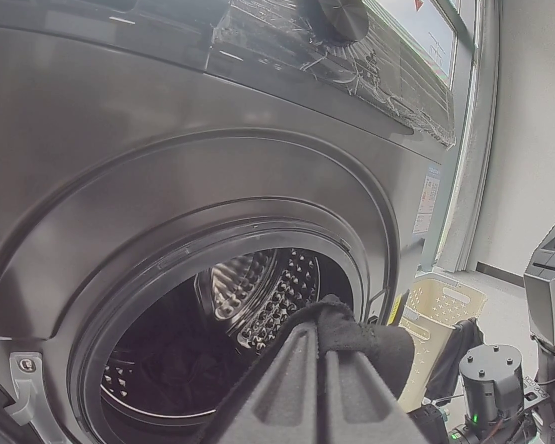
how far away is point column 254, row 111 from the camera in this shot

roughly 15.4 cm

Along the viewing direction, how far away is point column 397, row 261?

roughly 33.5 cm

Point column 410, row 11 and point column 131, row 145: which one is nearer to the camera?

point column 131, row 145

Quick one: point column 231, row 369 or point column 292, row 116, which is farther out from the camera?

point column 231, row 369

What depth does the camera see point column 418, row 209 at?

roughly 32.9 cm

